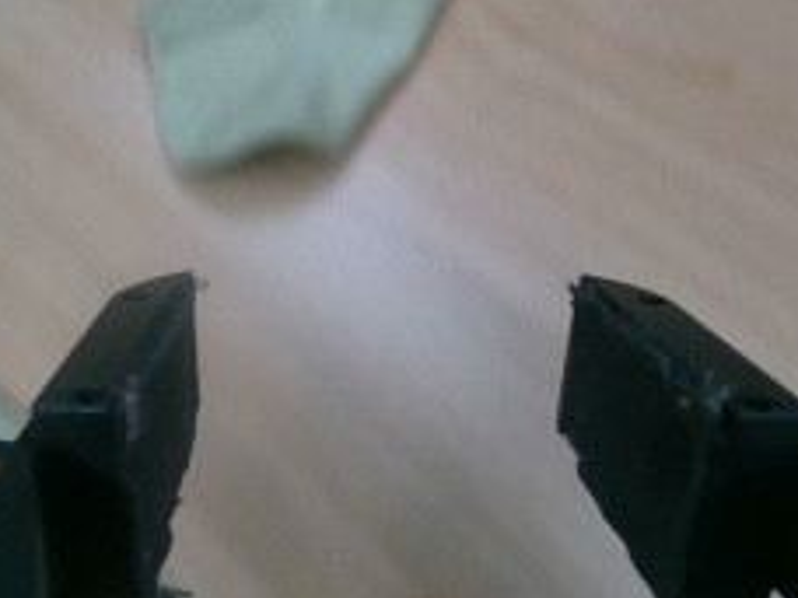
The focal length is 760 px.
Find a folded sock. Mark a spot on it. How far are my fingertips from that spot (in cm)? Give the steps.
Where the fingertips would meet: pixel (366, 344), depth ≈ 11.2 cm
Folded sock: pixel (295, 15), depth ≈ 23.4 cm
Forward = object depth - fingertip depth = 23.4 - 11.2 = 12.2 cm
Right of the fingertips ≈ -1.2 cm
Down from the fingertips ≈ -9.4 cm
Distance = sqrt(forward^2 + right^2 + down^2) = sqrt(12.2^2 + (-1.2)^2 + (-9.4)^2) = 15.4 cm
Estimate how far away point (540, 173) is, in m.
0.210
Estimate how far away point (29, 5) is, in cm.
23.8
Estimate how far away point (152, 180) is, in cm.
21.0
